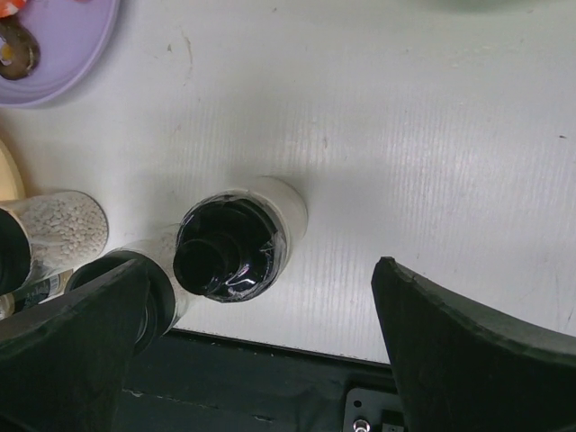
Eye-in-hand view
What's the z-distance of the surface at (429,386) from the camera, in inches?
Answer: 4.0 inches
What's the range from the camera to the surface at (200,37), in inches?
Answer: 11.5 inches
If I'm looking through this camera, how far away is the surface at (437,166), in inches?
Answer: 11.1 inches
For this image, determine the depth of the surface at (525,175). [inches]
Answer: 10.8 inches
Who's closer to the camera, the surface at (385,260) or the surface at (156,371)?
Answer: the surface at (385,260)
